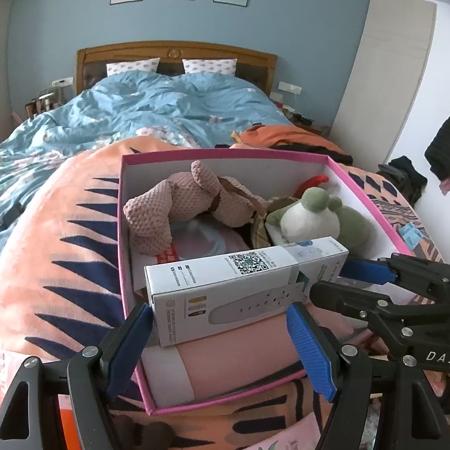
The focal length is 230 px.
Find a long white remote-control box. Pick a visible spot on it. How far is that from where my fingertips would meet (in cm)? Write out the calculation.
Where the fingertips would meet: at (220, 306), depth ≈ 13.1 cm
Long white remote-control box: at (242, 285), depth ≈ 12.0 cm
Forward = object depth - fingertip depth = 12.0 - 13.1 = -1.1 cm
Right of the fingertips ≈ 1.2 cm
Down from the fingertips ≈ -1.4 cm
Distance = sqrt(forward^2 + right^2 + down^2) = sqrt((-1.1)^2 + 1.2^2 + (-1.4)^2) = 2.1 cm
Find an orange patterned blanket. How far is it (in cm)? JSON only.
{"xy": [47, 252], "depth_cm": 24.3}
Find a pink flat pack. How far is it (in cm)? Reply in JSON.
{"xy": [238, 355], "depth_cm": 12.5}
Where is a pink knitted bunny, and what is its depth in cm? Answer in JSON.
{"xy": [183, 204], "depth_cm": 22.5}
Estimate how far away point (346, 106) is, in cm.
178.1
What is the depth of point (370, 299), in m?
0.110
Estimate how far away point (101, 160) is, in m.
0.410
